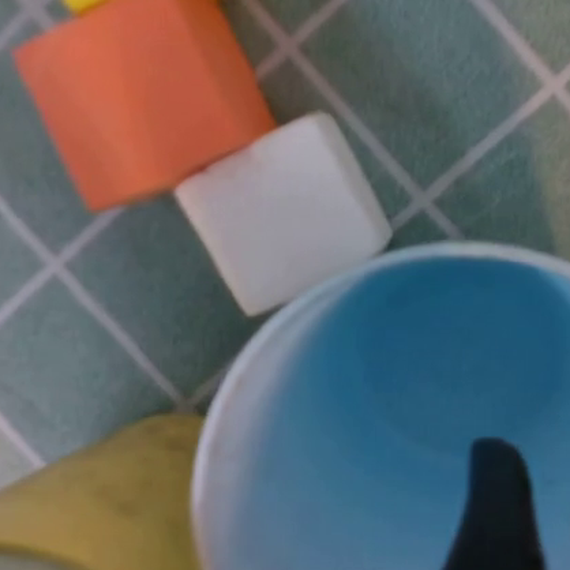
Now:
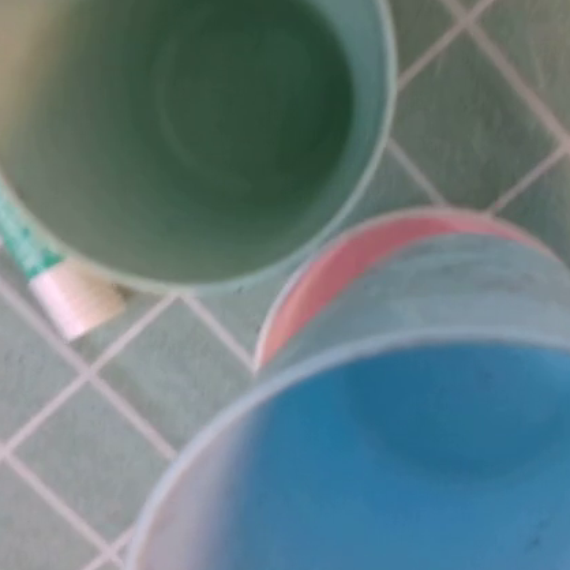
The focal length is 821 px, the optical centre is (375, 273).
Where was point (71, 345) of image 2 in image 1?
out of view
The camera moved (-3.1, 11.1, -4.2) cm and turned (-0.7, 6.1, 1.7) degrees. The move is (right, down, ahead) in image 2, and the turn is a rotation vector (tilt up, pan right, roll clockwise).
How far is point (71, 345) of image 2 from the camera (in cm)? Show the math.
In image 1: out of view, so can't triangulate
Depth: about 25.4 cm
